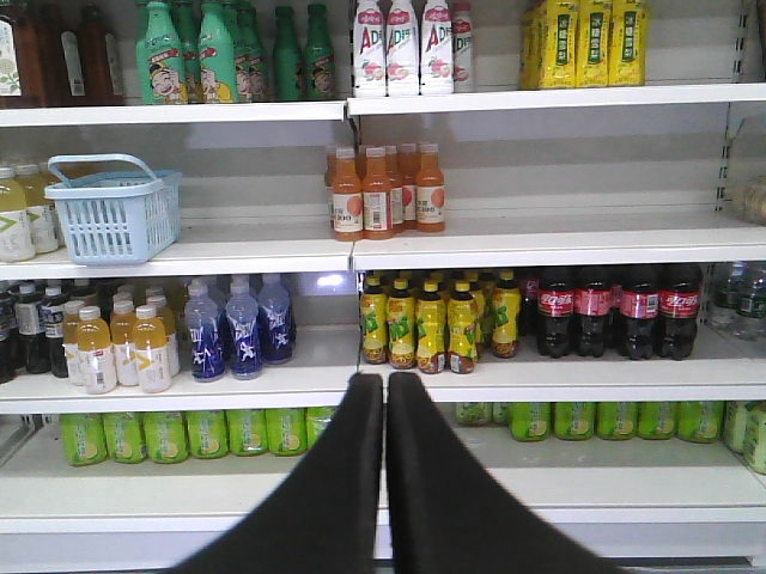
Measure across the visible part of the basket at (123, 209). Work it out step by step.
Real span ≈ 25.5 cm
Edge pixels: (57, 211), (180, 208)
Apparent span = √((180 - 57)² + (211 - 208)²) = 123 px
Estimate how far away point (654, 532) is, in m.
1.270
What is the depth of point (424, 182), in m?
1.312
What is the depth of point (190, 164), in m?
1.467
